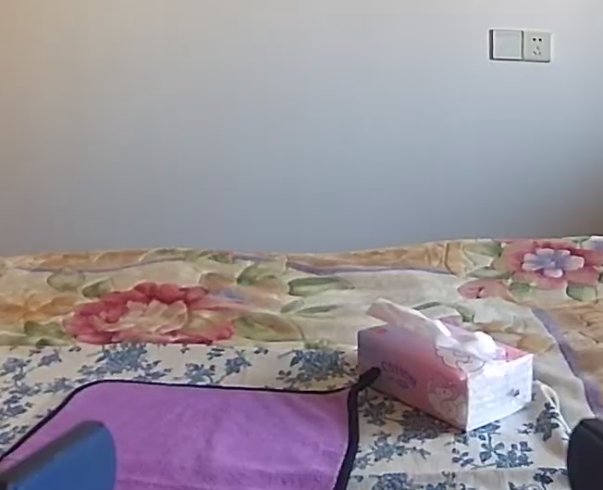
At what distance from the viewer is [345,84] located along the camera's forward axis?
6.241ft

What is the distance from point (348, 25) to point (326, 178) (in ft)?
1.451

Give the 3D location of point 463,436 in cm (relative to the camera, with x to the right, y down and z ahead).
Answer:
(14.3, 17.0, 57.9)

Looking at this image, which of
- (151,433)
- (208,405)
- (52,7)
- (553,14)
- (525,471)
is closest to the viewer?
(525,471)

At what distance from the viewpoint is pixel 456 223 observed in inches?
76.72

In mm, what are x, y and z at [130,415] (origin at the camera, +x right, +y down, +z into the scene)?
(-164, 161, 627)

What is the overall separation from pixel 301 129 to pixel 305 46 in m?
0.237

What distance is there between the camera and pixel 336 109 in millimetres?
1922

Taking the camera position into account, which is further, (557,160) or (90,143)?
(90,143)

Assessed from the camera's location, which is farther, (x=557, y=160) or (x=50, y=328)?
(x=557, y=160)

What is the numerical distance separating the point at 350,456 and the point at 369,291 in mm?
543

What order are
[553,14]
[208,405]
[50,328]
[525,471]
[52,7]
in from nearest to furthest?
[525,471] < [208,405] < [50,328] < [553,14] < [52,7]

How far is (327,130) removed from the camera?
6.352 ft

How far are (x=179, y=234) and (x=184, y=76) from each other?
1.554ft

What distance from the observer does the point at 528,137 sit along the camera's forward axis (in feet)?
6.124

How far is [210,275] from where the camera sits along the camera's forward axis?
3.765 feet

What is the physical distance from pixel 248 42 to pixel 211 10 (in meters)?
0.146

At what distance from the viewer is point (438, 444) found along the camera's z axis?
56.8 cm

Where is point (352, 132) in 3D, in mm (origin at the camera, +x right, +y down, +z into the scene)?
(144, -318, 1930)

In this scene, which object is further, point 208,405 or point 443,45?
point 443,45

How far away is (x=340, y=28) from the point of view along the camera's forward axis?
186.6 centimetres

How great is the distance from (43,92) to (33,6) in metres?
0.278

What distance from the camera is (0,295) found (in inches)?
42.38
